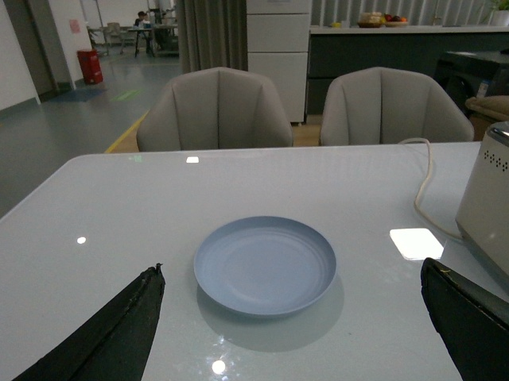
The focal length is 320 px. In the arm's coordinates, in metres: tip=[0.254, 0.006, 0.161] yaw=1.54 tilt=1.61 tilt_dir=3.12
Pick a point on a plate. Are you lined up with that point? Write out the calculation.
Plate: at (265, 263)
Going straight down, the gripper lands: below the picture
Gap right in the picture ≈ 0.015 m
Gap up in the picture ≈ 0.289 m
Picture right, in the arm's axes = (cos(yaw), sin(yaw)) = (cos(1.54), sin(1.54)) = (0.031, 1.000)
Picture up, in the arm's axes = (-sin(yaw), cos(yaw)) = (-1.000, 0.031)
Move = gap right × picture right + gap up × picture up = 0.015 × (0.031, 1.000) + 0.289 × (-1.000, 0.031) = (-0.289, 0.024) m
New position = tip + move = (0.254, 0.006) + (-0.289, 0.024) = (-0.035, 0.030) m
Length of the move = √((-0.289)² + 0.024²) = 0.290 m
Lined up (within 0.02 m)? 0.290 ≥ 0.02, so no
